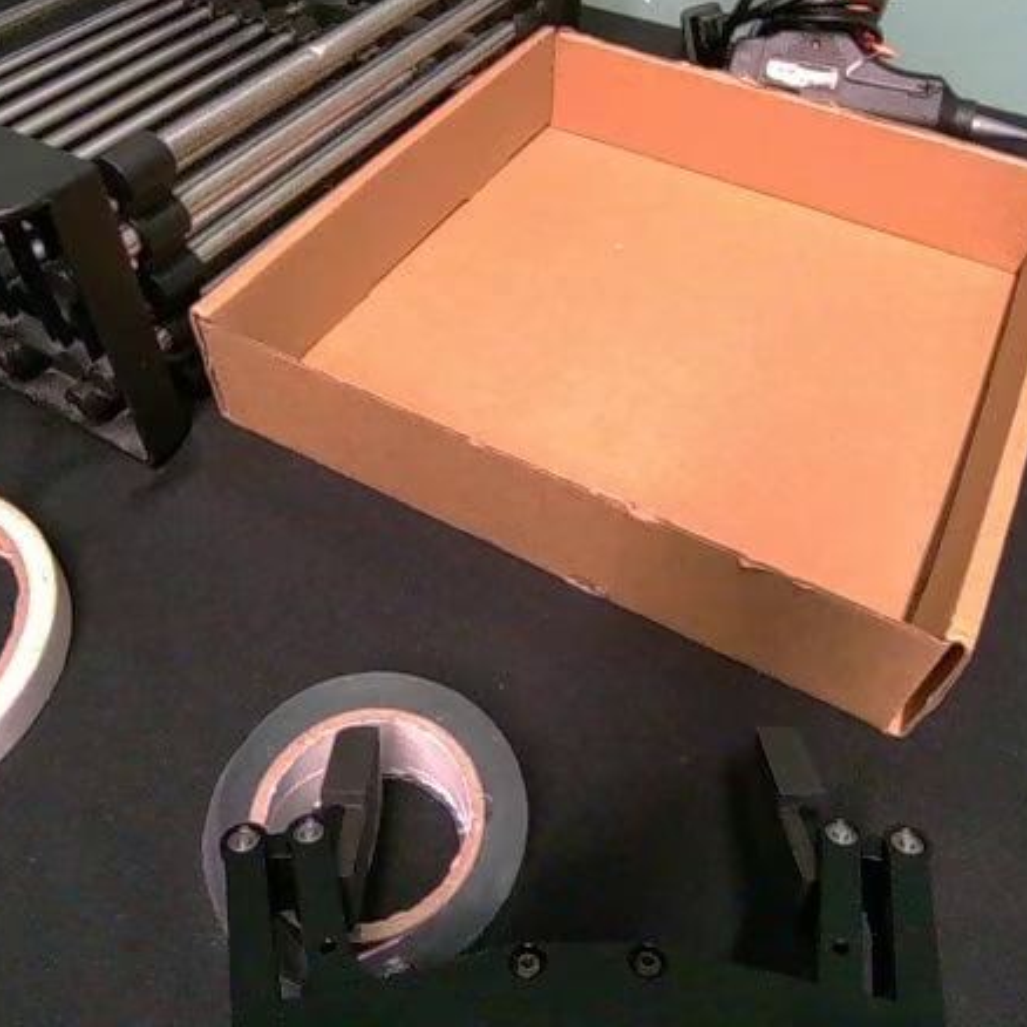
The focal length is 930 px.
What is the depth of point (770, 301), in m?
0.308
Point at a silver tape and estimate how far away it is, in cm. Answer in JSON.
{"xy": [444, 746], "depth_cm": 18.8}
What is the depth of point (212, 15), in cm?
41.6
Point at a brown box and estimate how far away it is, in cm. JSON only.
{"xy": [699, 336], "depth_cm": 29.5}
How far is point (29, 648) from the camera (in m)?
0.204
